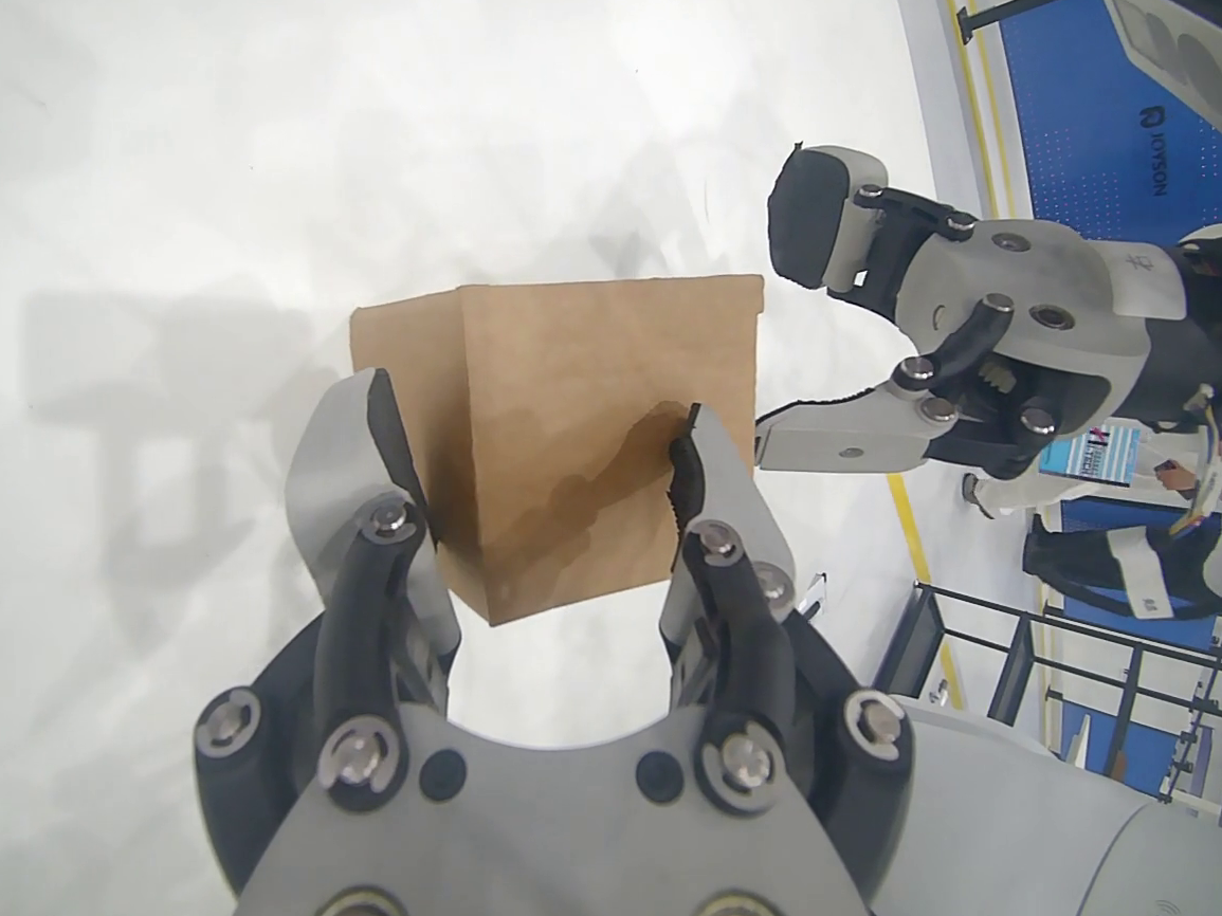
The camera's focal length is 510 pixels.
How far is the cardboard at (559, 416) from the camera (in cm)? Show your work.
Real span ≈ 7.7 cm
Opposite edges: (555, 285), (567, 603)
Apparent span = √((567 - 555)² + (603 - 285)²) = 318 px
Distance = focal length × real span / apparent span = 510 × 7.7 / 318 = 12.3 cm
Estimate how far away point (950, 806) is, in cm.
34.9
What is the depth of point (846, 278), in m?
0.211
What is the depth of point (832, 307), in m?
0.377
